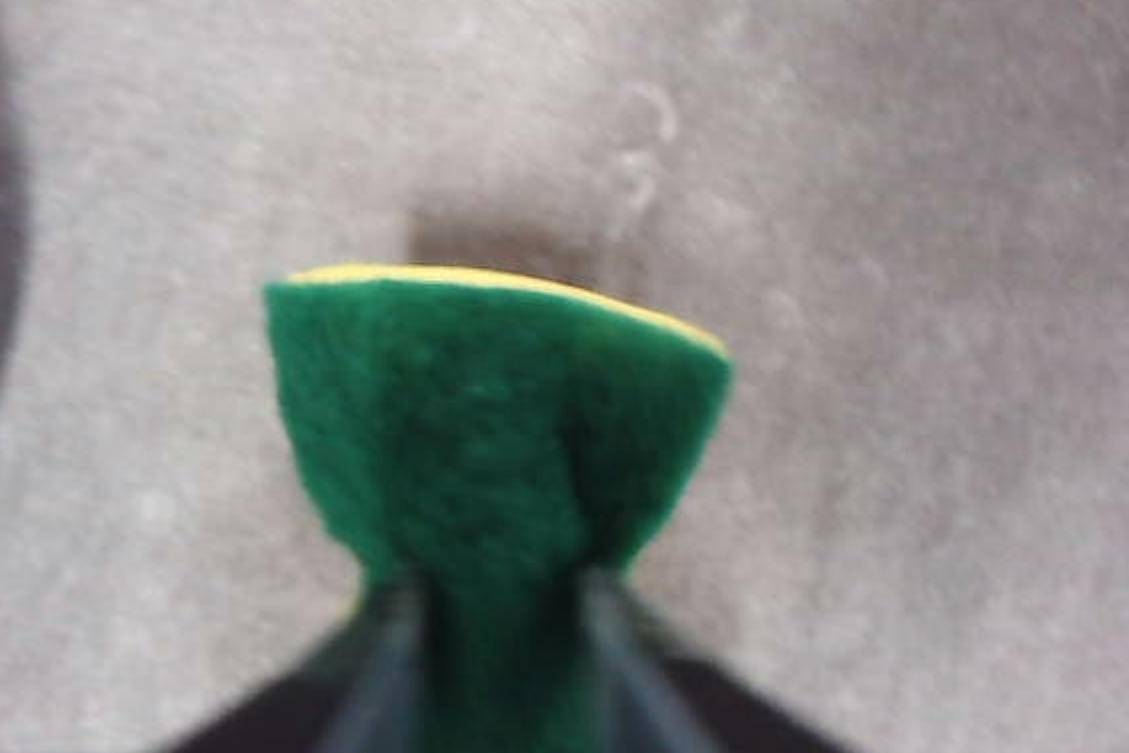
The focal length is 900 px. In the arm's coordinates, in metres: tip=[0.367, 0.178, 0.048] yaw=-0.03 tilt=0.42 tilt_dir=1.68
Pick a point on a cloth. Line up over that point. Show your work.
Cloth: at (491, 421)
Where the gripper would land: (503, 590)
Error right in the picture ≈ -0.002 m
Error up in the picture ≈ 0.025 m
Picture right, in the arm's axes = (cos(yaw), sin(yaw)) = (cos(-0.03), sin(-0.03)) = (1.000, -0.030)
Picture up, in the arm's axes = (-sin(yaw), cos(yaw)) = (0.030, 1.000)
Move = error right × picture right + error up × picture up = -0.002 × (1.000, -0.030) + 0.025 × (0.030, 1.000) = (-0.001, 0.025) m
Goal = tip + move = (0.367, 0.178) + (-0.001, 0.025) = (0.366, 0.203) m
Distance to move = √((-0.001)² + 0.025²) = 0.025 m
Lined up already (within 0.02 m)? 0.025 ≥ 0.02, so no
